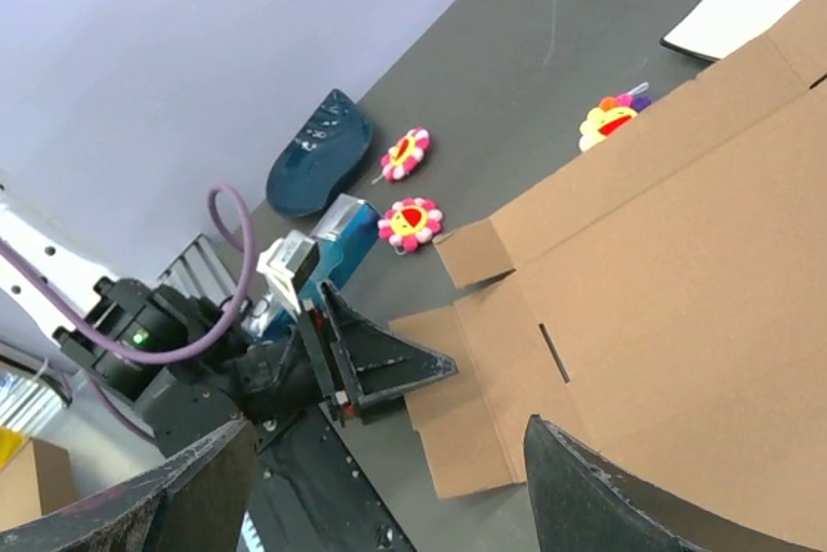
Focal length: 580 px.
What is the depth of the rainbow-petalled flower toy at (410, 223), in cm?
62.9
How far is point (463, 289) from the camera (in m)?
0.546
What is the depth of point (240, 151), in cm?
80.0
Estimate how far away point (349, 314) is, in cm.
42.8
